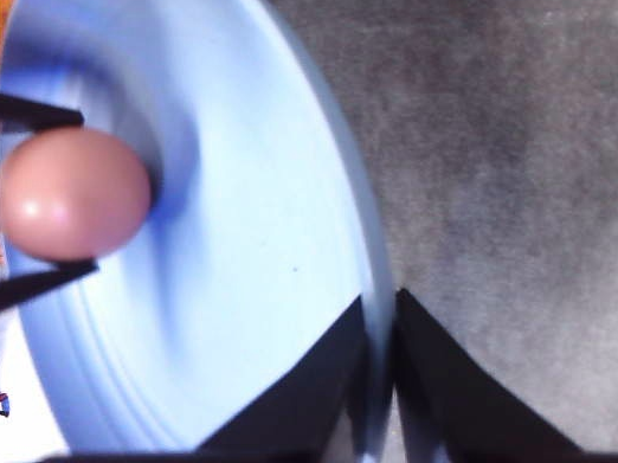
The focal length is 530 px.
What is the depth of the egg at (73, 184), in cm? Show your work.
True size ≈ 4.3 cm
Edge pixels: (73, 127), (73, 259)
Apparent size = 259 - 127 = 132 px
Distance = focal length × true size / apparent size = 530 × 4.3 / 132 = 17.3 cm
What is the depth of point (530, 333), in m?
0.174
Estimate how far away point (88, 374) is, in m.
0.204
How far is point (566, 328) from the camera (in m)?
0.167
